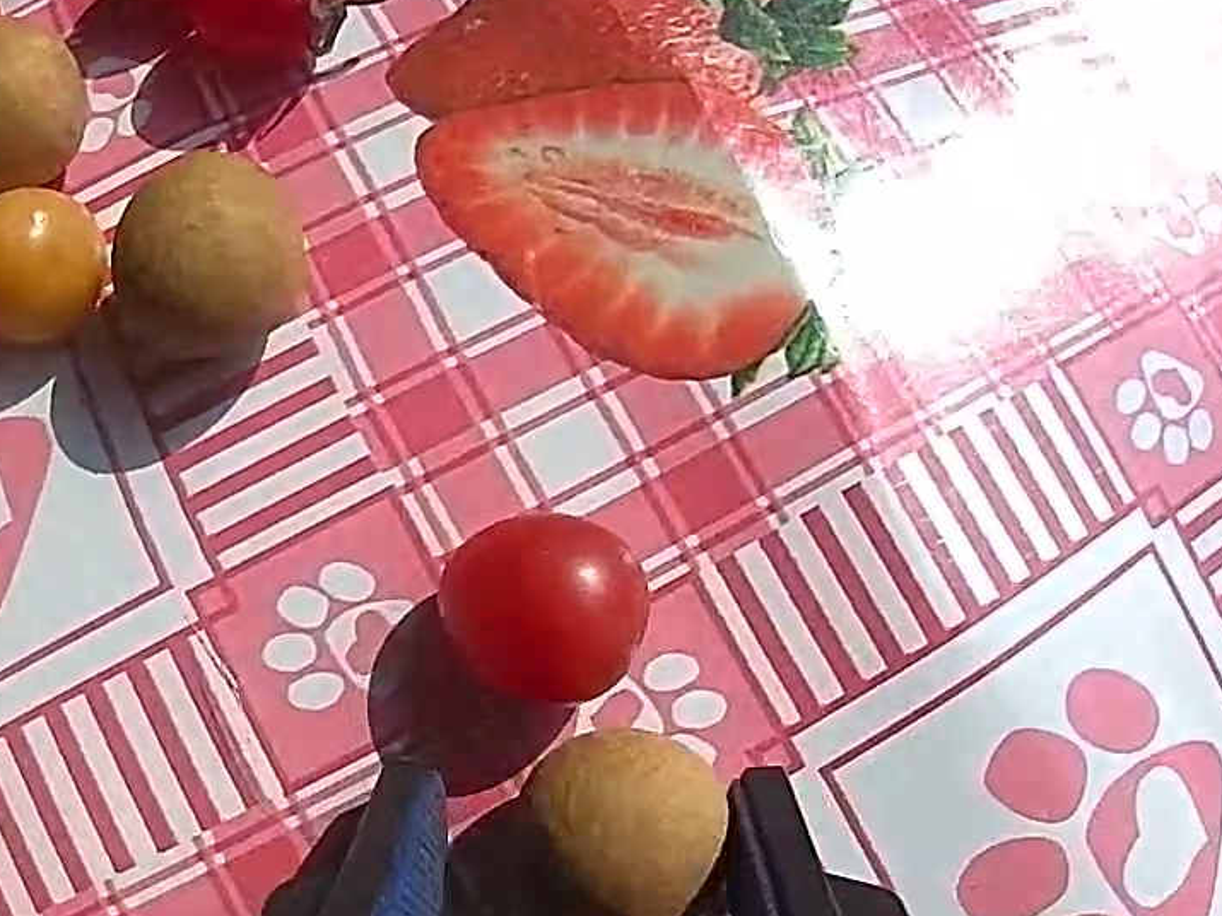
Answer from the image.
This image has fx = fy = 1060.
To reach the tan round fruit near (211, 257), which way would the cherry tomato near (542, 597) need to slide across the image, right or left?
left
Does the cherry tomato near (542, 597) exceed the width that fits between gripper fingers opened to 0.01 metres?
Yes.
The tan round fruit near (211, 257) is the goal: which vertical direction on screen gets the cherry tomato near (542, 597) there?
up
